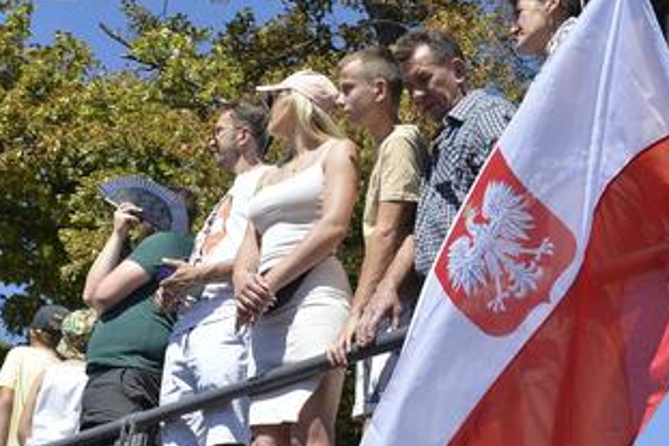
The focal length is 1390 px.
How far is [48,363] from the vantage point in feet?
25.0

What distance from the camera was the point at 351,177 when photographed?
5.51 metres

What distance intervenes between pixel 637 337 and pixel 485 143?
1.42 metres

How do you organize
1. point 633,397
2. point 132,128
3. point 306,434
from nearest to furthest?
point 633,397
point 306,434
point 132,128

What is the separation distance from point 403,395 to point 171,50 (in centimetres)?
1261

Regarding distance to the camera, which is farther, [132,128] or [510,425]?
[132,128]

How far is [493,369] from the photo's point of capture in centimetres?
381

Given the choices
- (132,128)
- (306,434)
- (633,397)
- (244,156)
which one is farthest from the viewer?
(132,128)

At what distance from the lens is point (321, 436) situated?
5.11m

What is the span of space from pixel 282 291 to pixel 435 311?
1.63 m

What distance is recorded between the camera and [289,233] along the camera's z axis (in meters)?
5.62

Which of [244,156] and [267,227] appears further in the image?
[244,156]

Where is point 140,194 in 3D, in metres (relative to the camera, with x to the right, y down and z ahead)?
(-1.04, -0.15, 7.54)

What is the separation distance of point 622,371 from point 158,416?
2606mm

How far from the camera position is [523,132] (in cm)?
394

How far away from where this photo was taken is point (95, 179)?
14743 mm

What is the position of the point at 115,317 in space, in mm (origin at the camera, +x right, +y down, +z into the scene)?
(-1088, 469, 6944)

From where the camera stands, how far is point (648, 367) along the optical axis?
3.77m

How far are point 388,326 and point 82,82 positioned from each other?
11718mm

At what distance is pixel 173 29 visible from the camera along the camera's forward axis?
17365 mm

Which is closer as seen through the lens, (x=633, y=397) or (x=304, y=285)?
(x=633, y=397)

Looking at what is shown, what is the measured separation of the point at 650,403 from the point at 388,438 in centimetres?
74

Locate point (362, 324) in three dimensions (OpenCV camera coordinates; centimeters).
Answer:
(10, 36, 498)
